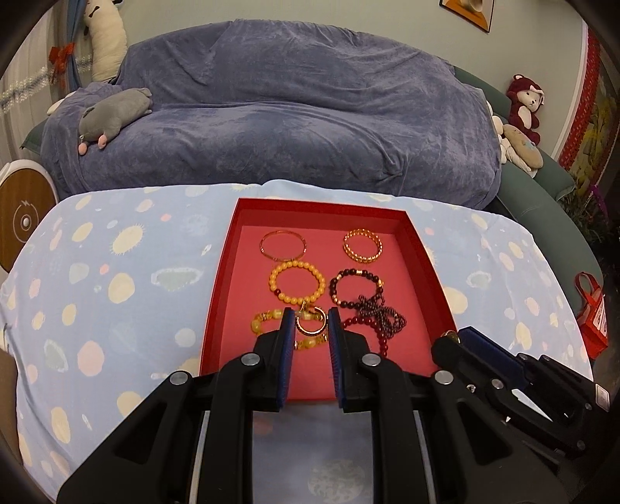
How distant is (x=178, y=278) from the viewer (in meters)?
0.264

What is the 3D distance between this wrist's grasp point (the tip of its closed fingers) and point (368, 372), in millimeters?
62

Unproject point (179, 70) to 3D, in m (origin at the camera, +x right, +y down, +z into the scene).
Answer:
(-0.717, -0.989, 0.868)

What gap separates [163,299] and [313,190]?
296mm

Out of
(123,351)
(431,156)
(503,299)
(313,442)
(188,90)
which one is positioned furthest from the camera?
(188,90)

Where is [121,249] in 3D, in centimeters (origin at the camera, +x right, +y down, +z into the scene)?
(-28.5, -0.5, 27.6)

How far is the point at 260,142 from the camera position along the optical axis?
73.3 centimetres

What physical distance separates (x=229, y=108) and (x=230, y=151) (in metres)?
0.353

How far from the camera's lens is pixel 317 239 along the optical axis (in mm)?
335

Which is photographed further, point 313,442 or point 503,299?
point 503,299

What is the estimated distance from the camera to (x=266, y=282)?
10.93 inches

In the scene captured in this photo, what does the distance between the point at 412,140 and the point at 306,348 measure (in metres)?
0.929

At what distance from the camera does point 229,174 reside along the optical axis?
2.507 feet

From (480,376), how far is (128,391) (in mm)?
292

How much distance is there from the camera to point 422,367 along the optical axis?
221 millimetres

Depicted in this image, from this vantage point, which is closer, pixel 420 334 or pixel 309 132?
pixel 420 334

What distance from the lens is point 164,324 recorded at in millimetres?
220

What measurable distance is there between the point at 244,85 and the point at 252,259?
104.4cm

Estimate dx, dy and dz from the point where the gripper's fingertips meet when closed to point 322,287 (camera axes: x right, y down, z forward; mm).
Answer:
(15, 6, 146)

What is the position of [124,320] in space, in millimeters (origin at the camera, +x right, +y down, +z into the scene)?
(-219, 80, 210)

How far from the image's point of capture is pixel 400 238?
0.343 meters

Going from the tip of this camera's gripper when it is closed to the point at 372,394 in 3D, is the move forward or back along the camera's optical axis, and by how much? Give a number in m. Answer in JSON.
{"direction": "back", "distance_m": 0.065}

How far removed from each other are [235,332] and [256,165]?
0.660m

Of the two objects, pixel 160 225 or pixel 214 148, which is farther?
pixel 214 148

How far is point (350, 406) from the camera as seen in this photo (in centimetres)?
6.5

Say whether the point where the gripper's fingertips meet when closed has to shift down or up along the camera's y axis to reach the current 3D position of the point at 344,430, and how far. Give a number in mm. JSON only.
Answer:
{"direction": "down", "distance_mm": 130}

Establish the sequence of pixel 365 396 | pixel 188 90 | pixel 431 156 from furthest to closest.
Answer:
pixel 188 90 > pixel 431 156 > pixel 365 396
